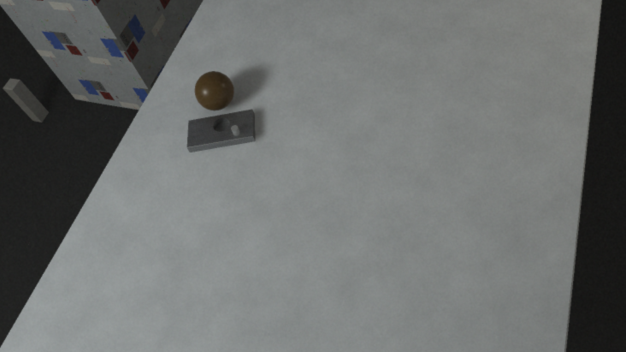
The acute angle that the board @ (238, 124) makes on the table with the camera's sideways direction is 4°.
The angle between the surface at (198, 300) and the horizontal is 0°.
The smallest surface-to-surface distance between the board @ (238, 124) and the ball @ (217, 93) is 0.9 cm.
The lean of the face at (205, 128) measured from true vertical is 90°.
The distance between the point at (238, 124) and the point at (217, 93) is 6.1 cm.
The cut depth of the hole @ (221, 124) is 1.3 cm.
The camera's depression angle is 56°.
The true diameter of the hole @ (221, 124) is 2.9 cm.
